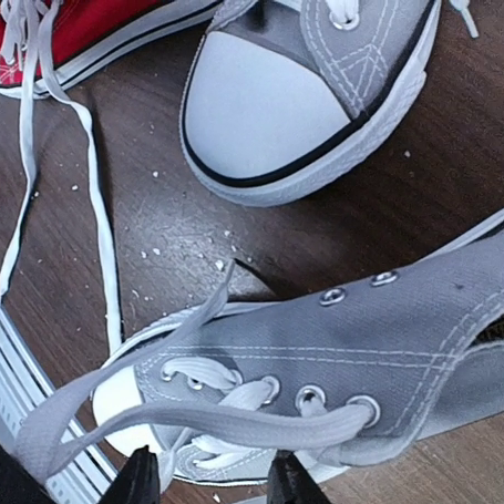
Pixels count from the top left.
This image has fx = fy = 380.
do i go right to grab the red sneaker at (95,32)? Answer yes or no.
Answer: no
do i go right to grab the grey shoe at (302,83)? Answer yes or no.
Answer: yes
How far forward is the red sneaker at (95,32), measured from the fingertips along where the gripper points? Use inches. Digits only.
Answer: 5.8
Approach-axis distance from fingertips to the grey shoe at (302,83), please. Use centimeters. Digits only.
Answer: 5.9
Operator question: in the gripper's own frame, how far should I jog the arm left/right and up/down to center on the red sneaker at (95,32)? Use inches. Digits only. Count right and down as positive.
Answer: (-2.5, -5.2)
